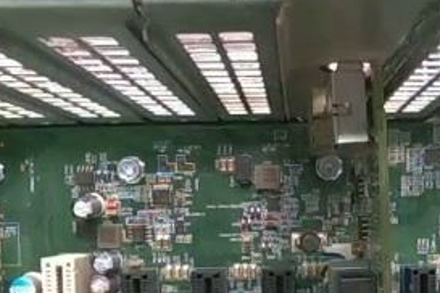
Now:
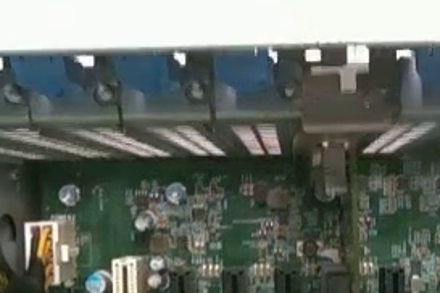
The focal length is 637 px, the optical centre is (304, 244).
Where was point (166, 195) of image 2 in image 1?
[118, 172]
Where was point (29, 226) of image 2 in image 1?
out of view
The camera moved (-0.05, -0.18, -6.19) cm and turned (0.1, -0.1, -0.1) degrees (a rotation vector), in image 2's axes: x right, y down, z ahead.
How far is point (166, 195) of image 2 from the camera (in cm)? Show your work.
In image 1: (118, 172)
Lens distortion: small
Corrected for the turn = (118, 172) rotated by (-0.1, 0.1, 0.1) degrees = (119, 173)
Parallax in x = 119 - 166 = -47 px
Pixels from centre = 119 - 304 = -185 px
Depth = (focal length * move right - pixels from centre * move ahead) / parallax = (637 * (-0.05) - (-185) * (-6.19)) / (-47) = (-31.85 - 1145.15) / (-47) = -1177 / (-47) = 25.0 cm
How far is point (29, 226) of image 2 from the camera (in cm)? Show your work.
In image 1: out of view, so can't triangulate
Estimated depth ≈ 22.8 cm
